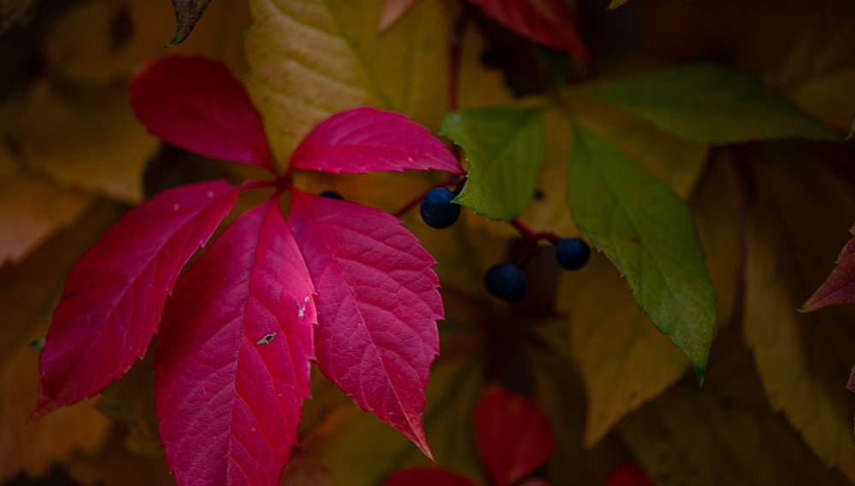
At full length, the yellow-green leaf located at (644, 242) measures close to 0.054 m.
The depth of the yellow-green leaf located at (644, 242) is 0.181 m.
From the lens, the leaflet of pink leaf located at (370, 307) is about 0.162 m away.
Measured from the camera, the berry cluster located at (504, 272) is 0.187 m away.
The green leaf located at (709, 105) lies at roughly 0.208 m from the camera.
